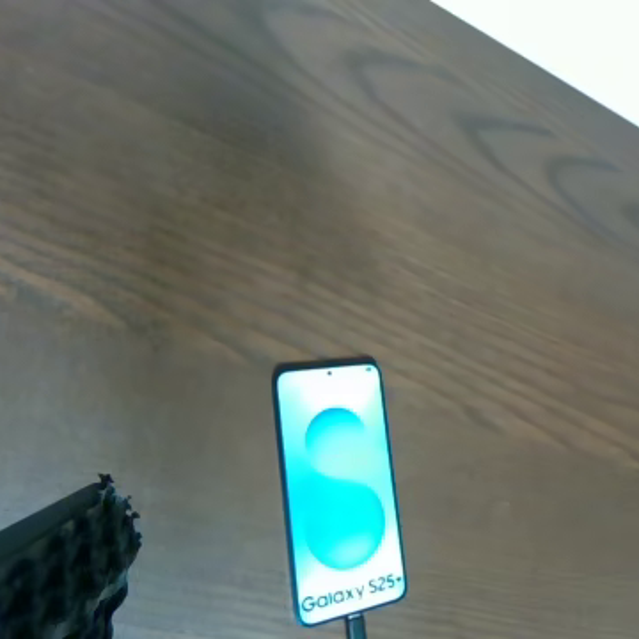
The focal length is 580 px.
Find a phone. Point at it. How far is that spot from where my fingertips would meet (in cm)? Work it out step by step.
Where the fingertips would meet: pixel (394, 524), depth ≈ 9.5 cm
Phone: pixel (334, 446), depth ≈ 37.4 cm
Ahead = object depth - fingertip depth = 37.4 - 9.5 = 27.9 cm
Right of the fingertips ≈ -4.2 cm
Down from the fingertips ≈ 4.8 cm
Total distance = √(ahead² + right² + down²) = √(27.9² + (-4.2)² + 4.8²) = 28.6 cm
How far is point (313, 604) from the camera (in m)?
0.350
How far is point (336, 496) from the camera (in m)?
0.368
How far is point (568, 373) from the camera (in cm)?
49.1
